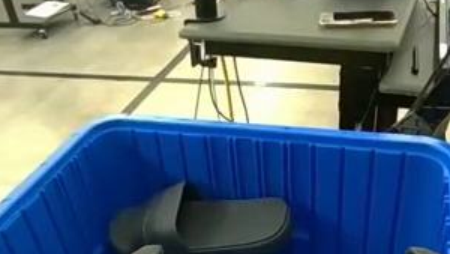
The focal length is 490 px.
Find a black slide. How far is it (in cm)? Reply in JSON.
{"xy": [209, 230], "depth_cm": 56.5}
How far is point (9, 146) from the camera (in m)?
2.619
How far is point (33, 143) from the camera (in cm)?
262.7
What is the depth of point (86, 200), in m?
0.576
